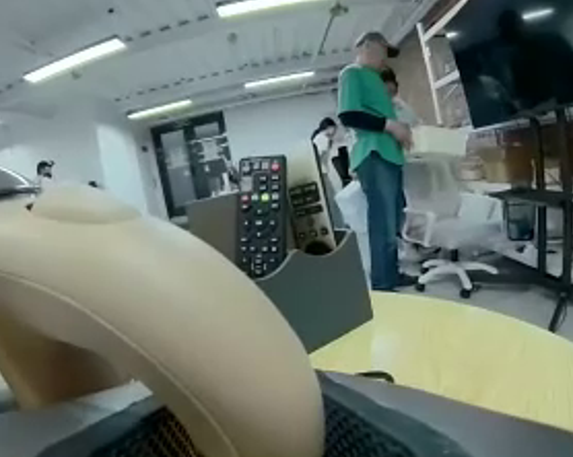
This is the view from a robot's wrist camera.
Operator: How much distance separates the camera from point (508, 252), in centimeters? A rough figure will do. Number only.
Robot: 187
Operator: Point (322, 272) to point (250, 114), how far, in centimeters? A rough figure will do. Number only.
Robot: 517
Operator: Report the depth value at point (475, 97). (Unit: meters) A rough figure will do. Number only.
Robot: 1.70
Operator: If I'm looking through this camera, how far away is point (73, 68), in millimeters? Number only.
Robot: 2895
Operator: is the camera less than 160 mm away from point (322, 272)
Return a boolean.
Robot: False
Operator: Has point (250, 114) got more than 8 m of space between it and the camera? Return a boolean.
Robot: False
